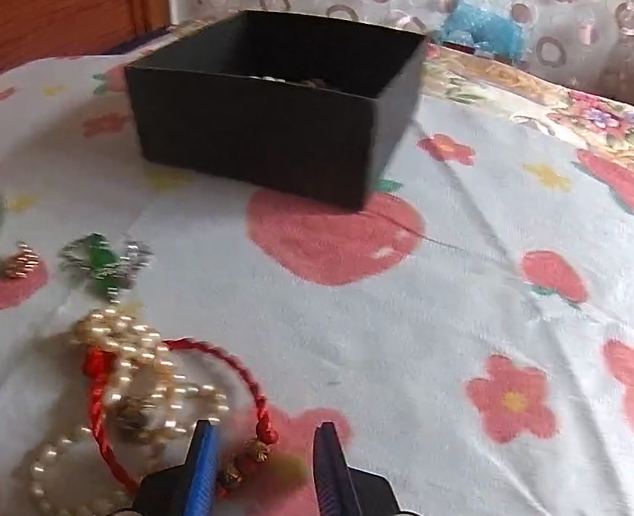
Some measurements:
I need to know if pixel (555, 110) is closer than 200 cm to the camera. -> yes
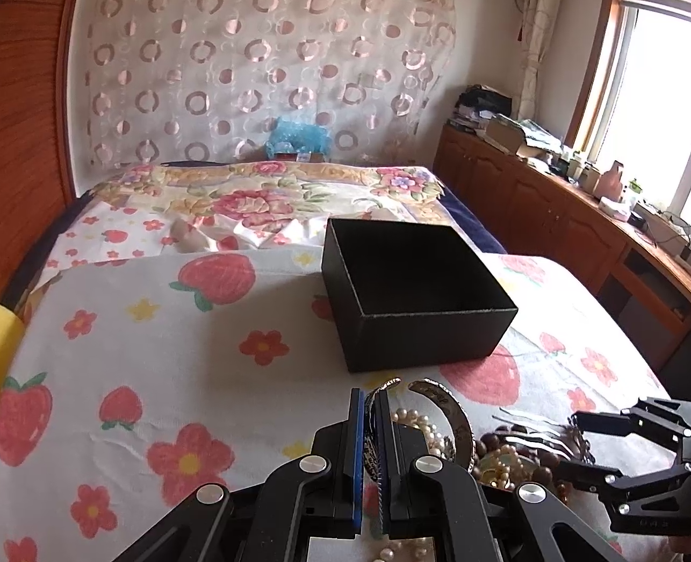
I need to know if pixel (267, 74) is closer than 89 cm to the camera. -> no
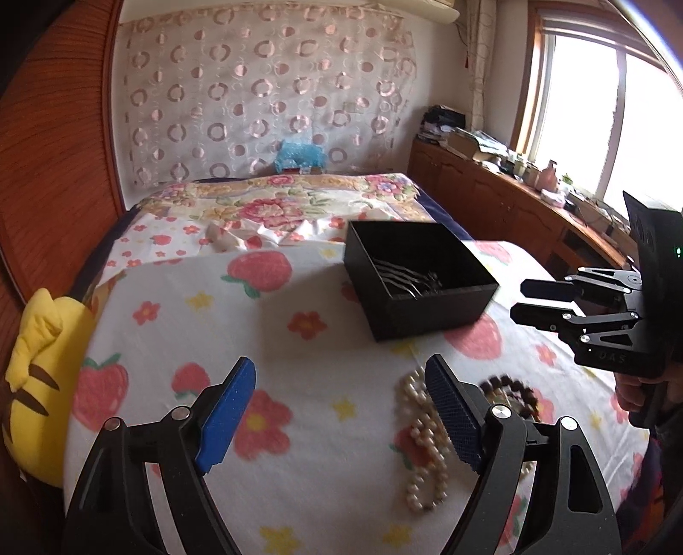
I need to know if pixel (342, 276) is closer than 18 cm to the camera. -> no
